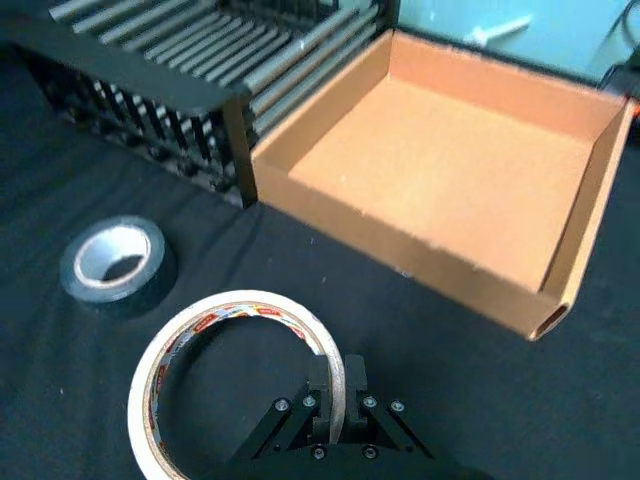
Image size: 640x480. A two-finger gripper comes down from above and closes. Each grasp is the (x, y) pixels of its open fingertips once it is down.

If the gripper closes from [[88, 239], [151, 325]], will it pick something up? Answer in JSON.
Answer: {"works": true}

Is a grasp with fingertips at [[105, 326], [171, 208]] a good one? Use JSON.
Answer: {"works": false, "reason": "blocked"}

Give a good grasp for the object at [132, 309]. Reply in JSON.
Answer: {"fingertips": [[70, 321], [189, 257]]}

